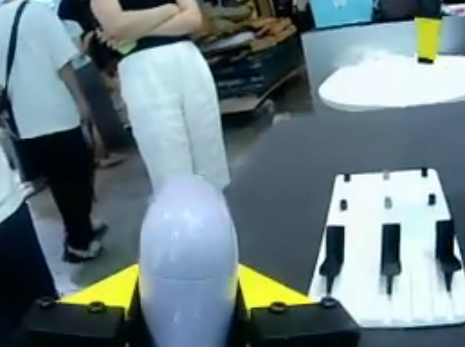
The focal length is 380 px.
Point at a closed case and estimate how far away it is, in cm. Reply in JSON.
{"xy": [188, 270], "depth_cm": 8.4}
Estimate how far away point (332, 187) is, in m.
0.528
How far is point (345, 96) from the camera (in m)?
1.068
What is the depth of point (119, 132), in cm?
323.4
